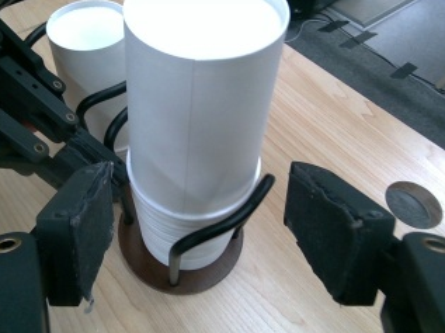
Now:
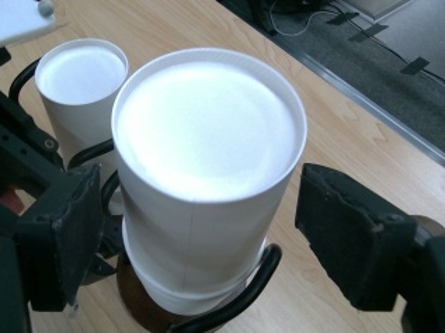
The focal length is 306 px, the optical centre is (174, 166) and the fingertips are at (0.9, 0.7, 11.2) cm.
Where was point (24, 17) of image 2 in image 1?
out of view
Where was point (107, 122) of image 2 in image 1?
[110, 72]
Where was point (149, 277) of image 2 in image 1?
[150, 200]
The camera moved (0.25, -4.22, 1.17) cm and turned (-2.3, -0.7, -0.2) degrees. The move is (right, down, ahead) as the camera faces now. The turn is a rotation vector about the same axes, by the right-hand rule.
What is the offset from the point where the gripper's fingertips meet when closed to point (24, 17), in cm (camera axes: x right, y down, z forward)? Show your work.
Same point in image 1: out of view, so can't triangulate
Depth ~ 10.9 cm
Right of the camera = (x - centre x) * depth / focal length = (24 - 174) * 10.9 / 306 = -5.3 cm
Down from the camera = (y - centre y) * depth / focal length = (17 - 166) * 10.9 / 306 = -5.3 cm
From the fingertips = (right, down, depth) - fingertips = (-5.3, -5.3, 10.9) - (0.9, 0.7, 11.2) = (-6.2, -6.0, -0.3) cm
Between the fingers? no
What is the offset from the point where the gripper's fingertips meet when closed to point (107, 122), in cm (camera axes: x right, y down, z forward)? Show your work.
Same point in image 1: (110, 72)
Lens distortion: small
With the camera's turn undone = (110, 72) rotated by (2.3, 0.7, 0.2) degrees = (113, 58)
Disparity in y = 58 - 122 = -64 px
Pixels from centre = 58 - 166 = -108 px
Depth = (focal length * move down - pixels from centre * move ahead) / disparity = (306 * (-4.22) - (-108) * 1.17) / (-64) = (-1291.32 - (-126.36)) / (-64) = -1164.96 / (-64) = 18.2 cm
Right of the camera = (x - centre x) * depth / focal length = (107 - 174) * 18.2 / 306 = -4.0 cm
Down from the camera = (y - centre y) * depth / focal length = (122 - 166) * 18.2 / 306 = -2.6 cm
From the fingertips = (right, down, depth) - fingertips = (-4.0, -2.6, 18.2) - (0.9, 0.7, 11.2) = (-4.9, -3.3, 7.0) cm
Between the fingers? no
